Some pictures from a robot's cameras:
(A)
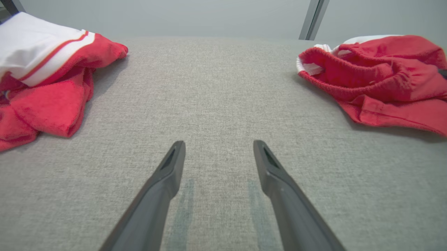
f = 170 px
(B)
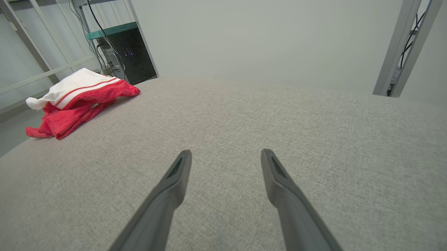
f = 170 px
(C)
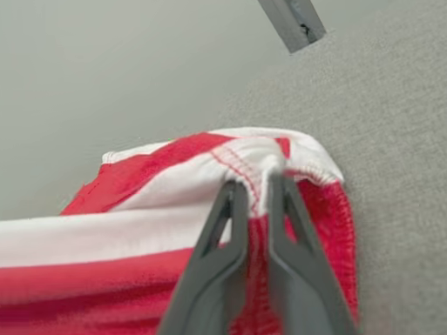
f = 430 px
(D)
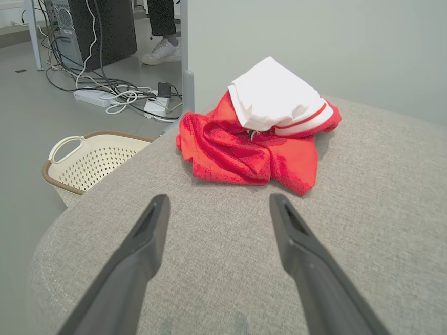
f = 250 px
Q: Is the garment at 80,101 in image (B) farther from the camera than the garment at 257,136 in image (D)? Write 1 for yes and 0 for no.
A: 1
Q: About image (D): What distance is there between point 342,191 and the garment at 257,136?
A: 3.8 in
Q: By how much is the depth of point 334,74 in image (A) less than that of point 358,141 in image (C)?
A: 1.6 in
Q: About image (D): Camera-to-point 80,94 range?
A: 43.9 in
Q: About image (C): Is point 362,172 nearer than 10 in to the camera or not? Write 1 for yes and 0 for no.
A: 1
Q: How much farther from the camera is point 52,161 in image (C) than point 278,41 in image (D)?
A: 6.2 in
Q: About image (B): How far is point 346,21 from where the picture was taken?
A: 16.4 in
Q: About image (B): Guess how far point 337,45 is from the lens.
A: 17.9 in
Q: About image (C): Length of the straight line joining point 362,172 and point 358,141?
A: 1.0 in
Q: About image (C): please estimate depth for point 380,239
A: 7.0 in
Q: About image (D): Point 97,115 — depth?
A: 40.5 in
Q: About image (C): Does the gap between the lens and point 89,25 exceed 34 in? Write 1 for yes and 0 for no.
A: 0
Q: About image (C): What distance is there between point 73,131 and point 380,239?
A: 27.8 in
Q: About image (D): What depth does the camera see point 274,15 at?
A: 25.8 in
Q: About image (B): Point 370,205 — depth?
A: 4.6 in
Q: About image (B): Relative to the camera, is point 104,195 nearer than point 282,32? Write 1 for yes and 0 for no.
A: 1
